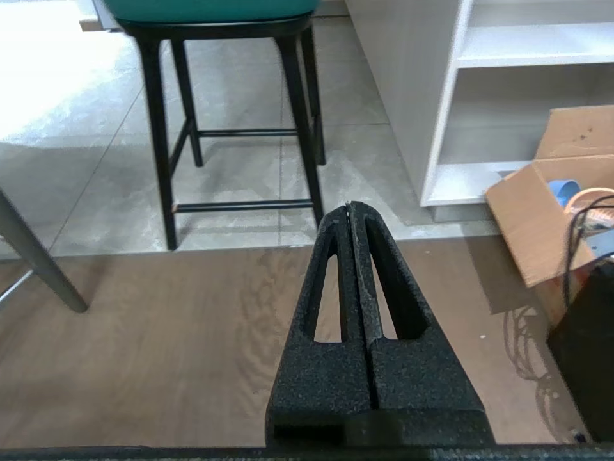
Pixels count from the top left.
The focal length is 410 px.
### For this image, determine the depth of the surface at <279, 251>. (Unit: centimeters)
Somewhere near 106.1 cm.

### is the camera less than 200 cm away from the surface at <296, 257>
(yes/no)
yes

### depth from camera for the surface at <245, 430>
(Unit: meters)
The camera is 0.746 m from the surface at <245, 430>.

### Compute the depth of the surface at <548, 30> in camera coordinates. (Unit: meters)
Depth: 0.864 m.

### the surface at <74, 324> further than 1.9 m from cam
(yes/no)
no

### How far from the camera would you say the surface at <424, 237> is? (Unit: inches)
Roughly 42.5 in.

